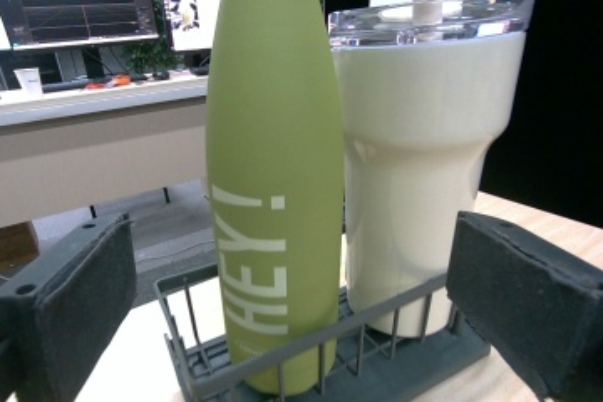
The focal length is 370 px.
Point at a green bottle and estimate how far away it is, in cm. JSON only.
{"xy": [277, 191], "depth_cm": 15.9}
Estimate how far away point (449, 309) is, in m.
0.25
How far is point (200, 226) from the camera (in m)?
1.90
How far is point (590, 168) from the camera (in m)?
0.84
